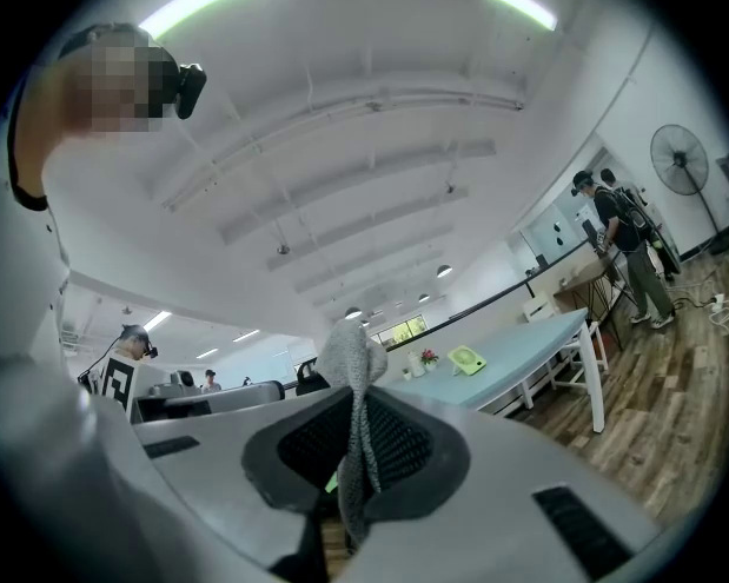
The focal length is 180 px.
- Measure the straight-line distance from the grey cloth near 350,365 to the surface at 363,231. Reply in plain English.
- Looks like 4.23m.
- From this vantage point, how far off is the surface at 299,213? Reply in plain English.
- About 2.95m from the camera.
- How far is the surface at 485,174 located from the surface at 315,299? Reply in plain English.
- Roughly 6.22m.
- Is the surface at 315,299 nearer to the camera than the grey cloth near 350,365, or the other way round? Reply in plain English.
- The grey cloth near 350,365 is nearer.
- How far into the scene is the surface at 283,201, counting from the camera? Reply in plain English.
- Its depth is about 2.61m.
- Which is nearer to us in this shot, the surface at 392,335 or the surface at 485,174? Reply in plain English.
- The surface at 485,174 is nearer the lens.
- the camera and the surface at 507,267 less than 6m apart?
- yes
